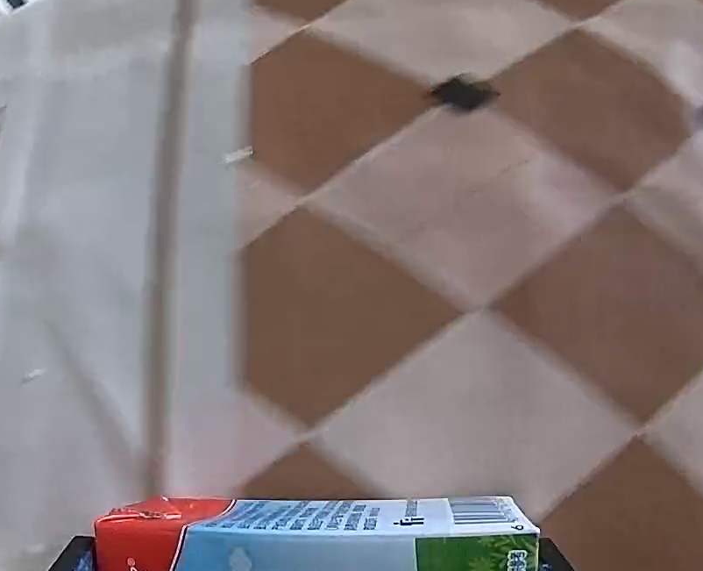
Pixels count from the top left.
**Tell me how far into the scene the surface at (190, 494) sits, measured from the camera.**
The surface at (190, 494) sits 4.7 in from the camera.

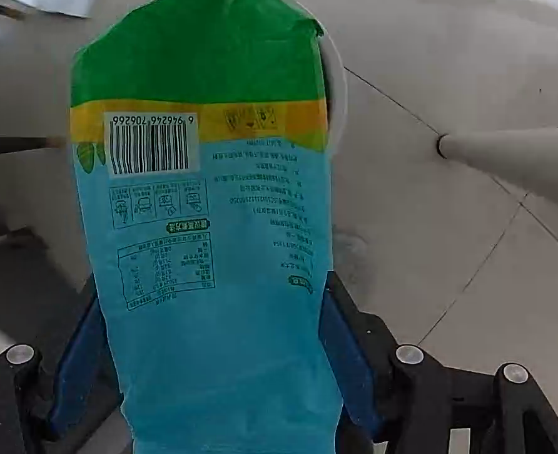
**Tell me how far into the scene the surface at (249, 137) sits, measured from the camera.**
The surface at (249, 137) sits 4.0 in from the camera.

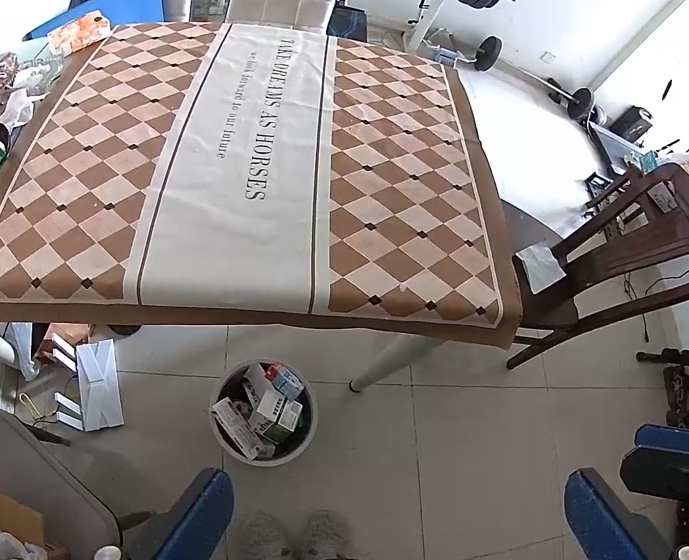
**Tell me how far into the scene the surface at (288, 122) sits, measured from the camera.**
The surface at (288, 122) sits 25.7 in from the camera.

